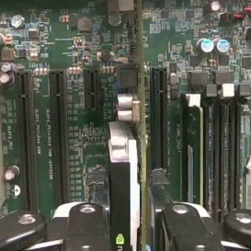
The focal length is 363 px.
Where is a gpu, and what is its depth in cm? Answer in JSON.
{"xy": [123, 186], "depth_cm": 14.1}
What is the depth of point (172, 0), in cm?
22.4
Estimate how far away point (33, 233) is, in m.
0.094
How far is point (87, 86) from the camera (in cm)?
22.1
